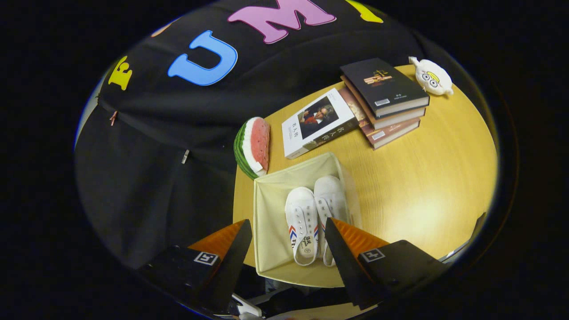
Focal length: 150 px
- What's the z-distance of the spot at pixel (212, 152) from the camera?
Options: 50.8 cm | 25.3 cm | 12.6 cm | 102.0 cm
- 102.0 cm
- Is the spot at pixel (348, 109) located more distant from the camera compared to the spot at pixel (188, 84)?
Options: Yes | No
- No
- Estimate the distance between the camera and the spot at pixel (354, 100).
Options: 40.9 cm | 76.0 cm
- 40.9 cm
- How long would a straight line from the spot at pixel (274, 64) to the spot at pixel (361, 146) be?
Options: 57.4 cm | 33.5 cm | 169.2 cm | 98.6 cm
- 57.4 cm
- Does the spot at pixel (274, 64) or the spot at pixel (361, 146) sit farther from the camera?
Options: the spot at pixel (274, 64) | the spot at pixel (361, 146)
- the spot at pixel (274, 64)
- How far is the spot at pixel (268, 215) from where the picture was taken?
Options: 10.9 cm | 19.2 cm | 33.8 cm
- 33.8 cm
